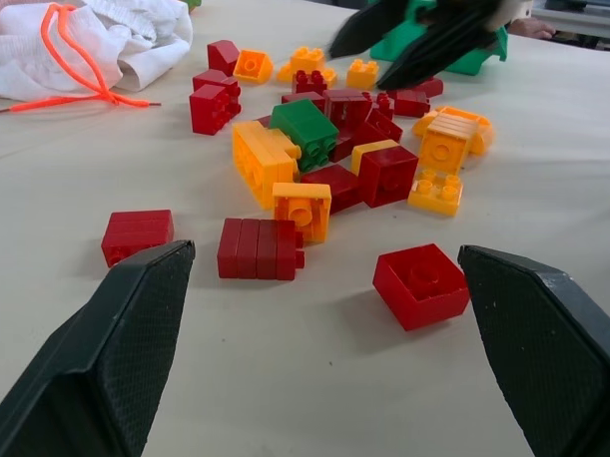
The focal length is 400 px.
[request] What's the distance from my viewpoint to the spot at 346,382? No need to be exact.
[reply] approx. 16 centimeters
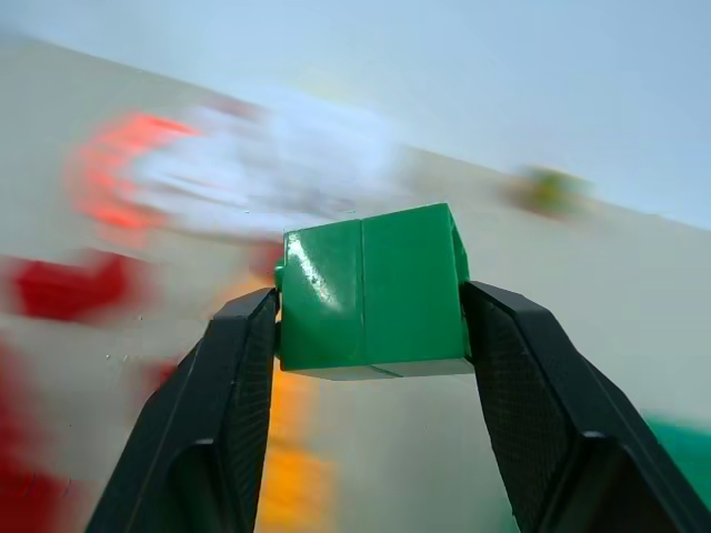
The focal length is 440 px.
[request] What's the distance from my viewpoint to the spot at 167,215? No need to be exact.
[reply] approx. 38 centimeters
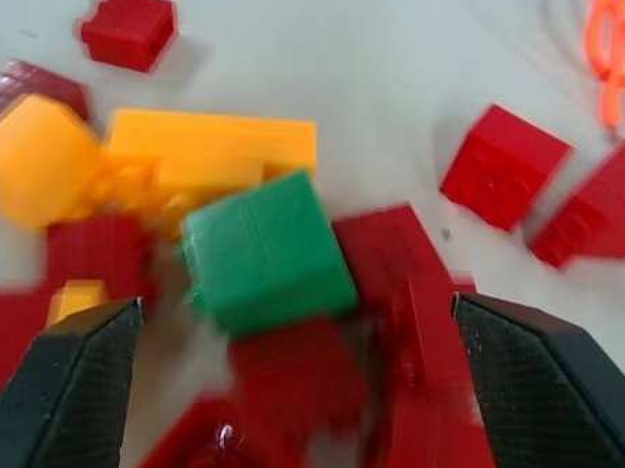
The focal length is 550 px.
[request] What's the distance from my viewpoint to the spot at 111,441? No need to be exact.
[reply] approx. 8 centimeters
